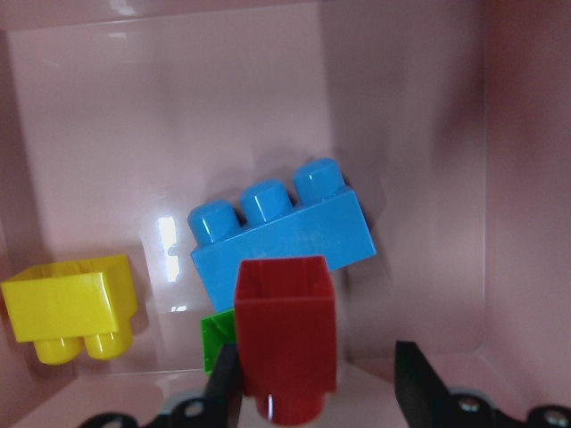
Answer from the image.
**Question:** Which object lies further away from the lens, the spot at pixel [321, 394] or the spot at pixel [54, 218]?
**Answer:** Of the spot at pixel [321, 394] and the spot at pixel [54, 218], the more remote from the camera is the spot at pixel [54, 218].

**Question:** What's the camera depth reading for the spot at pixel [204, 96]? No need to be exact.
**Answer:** The distance between the lens and the spot at pixel [204, 96] is 24 cm.

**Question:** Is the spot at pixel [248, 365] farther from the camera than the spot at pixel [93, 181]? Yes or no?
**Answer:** No.

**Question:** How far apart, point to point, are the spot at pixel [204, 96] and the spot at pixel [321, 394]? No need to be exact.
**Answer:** From the spot at pixel [204, 96] to the spot at pixel [321, 394] it is 18 cm.

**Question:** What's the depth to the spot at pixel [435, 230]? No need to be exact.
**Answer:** The spot at pixel [435, 230] is at a depth of 26 cm.

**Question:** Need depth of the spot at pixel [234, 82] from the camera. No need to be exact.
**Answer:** From the lens, the spot at pixel [234, 82] is about 24 cm away.

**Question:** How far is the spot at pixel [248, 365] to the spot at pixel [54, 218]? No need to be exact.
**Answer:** A string stretched from the spot at pixel [248, 365] to the spot at pixel [54, 218] would measure 18 cm.

